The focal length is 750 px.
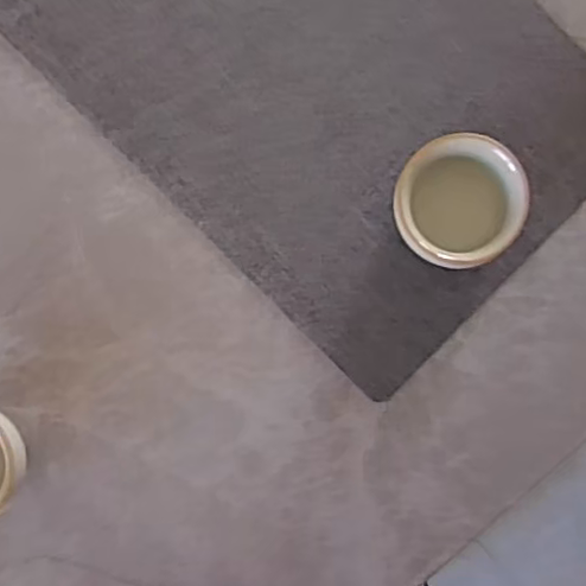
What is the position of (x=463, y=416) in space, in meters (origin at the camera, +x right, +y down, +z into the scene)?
(0.088, 0.064, 0.380)

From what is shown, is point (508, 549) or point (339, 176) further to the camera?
point (508, 549)

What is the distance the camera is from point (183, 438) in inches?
15.12

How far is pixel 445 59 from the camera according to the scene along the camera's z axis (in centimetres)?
38.7

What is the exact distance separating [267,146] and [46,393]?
0.554ft

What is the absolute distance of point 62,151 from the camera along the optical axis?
398mm

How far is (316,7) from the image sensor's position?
0.393m

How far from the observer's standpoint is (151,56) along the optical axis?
15.66 inches

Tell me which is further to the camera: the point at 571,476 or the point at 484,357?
the point at 571,476

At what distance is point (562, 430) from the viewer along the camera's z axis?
37.7 centimetres

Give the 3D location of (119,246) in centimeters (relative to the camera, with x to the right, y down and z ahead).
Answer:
(-8.8, -2.2, 39.2)

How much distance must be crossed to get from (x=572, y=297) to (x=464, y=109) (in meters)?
0.110

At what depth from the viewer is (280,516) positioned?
0.381 metres

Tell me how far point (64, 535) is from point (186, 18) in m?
0.270

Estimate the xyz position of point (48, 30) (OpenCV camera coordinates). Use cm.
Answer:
(-12.2, -13.0, 40.2)

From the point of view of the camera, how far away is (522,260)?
0.383 meters

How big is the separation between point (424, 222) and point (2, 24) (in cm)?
23.4

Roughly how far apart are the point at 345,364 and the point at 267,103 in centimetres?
13.7

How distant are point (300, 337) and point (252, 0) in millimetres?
170

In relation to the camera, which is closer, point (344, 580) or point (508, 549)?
point (344, 580)

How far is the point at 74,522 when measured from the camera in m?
0.383
